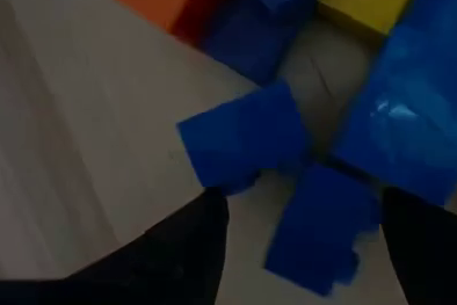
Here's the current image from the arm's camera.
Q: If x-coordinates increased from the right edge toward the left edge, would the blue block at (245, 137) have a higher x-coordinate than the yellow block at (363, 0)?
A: yes
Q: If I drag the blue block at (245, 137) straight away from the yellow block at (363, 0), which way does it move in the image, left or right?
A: left
